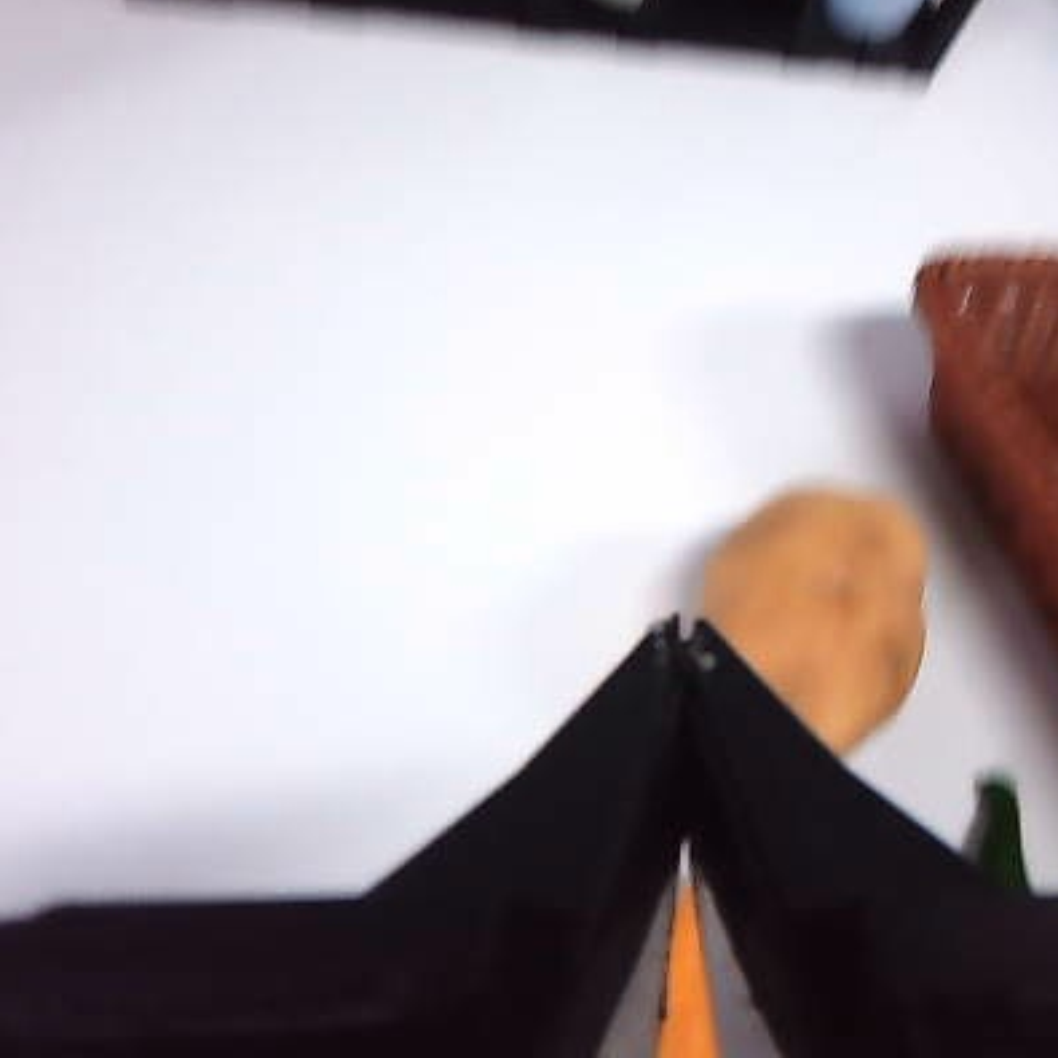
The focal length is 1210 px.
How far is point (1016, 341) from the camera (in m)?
0.48
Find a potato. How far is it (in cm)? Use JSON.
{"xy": [818, 606], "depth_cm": 33.4}
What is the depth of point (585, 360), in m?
0.44
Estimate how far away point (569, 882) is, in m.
0.08
